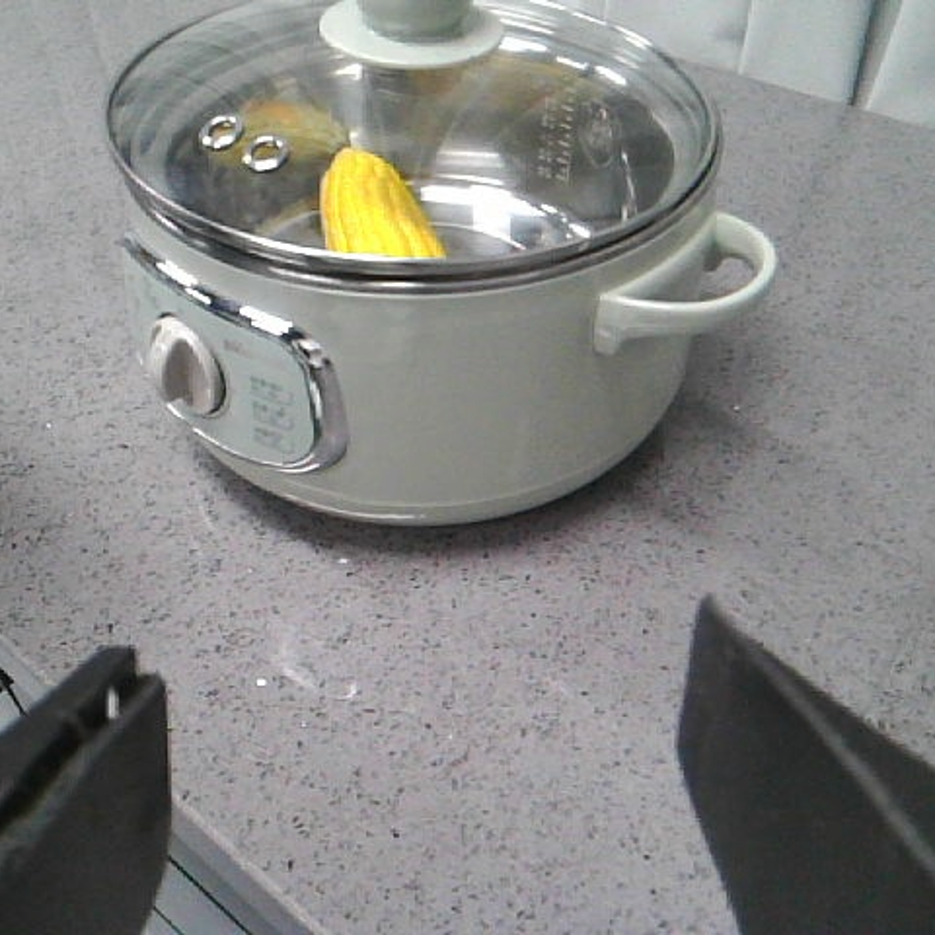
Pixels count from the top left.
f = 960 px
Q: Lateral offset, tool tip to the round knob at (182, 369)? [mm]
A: left: 86
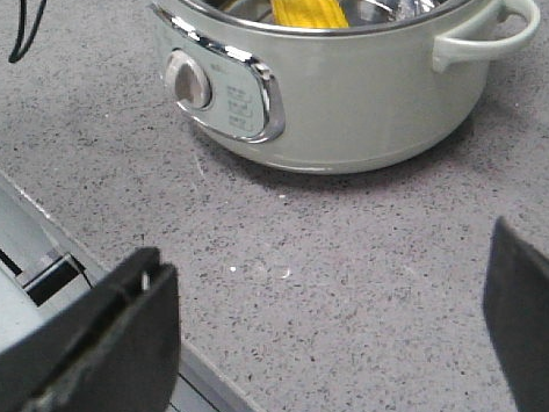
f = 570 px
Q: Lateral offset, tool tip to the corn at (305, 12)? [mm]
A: left: 13
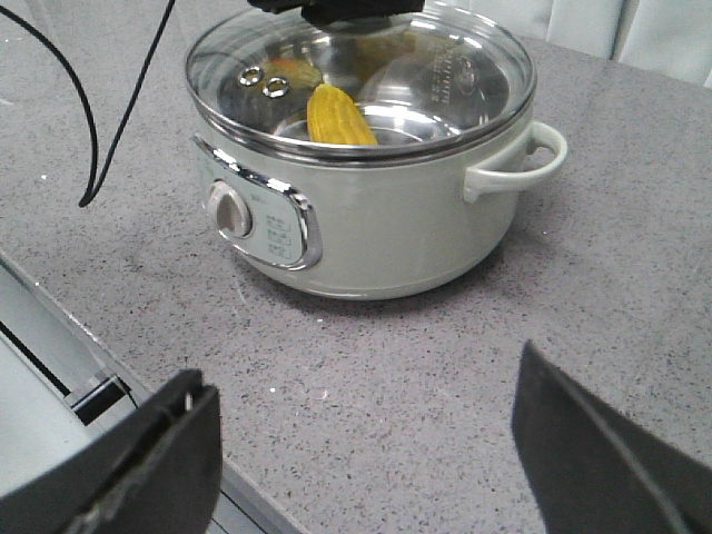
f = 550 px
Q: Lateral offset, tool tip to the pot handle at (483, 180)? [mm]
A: right: 72
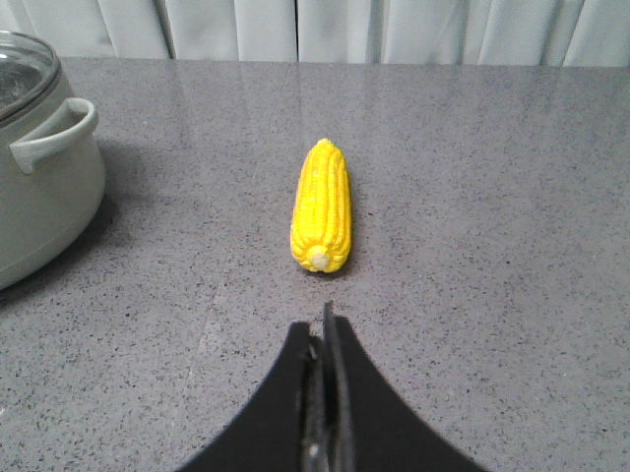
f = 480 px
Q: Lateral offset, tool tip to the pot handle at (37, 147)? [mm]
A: left: 191
